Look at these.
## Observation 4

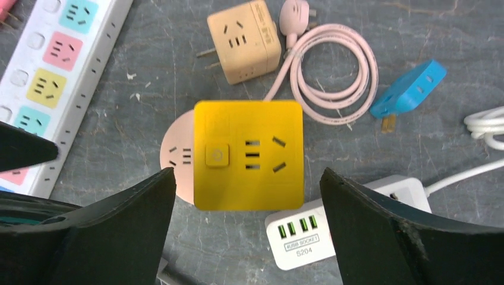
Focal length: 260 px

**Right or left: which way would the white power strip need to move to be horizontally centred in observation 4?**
right

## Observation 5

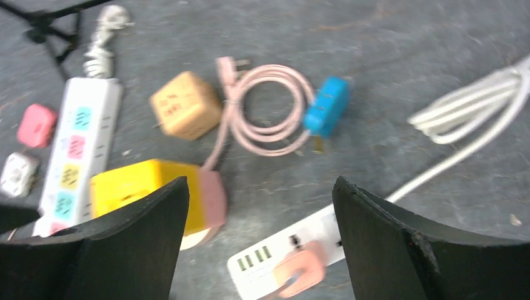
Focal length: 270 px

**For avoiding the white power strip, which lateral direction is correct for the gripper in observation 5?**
right

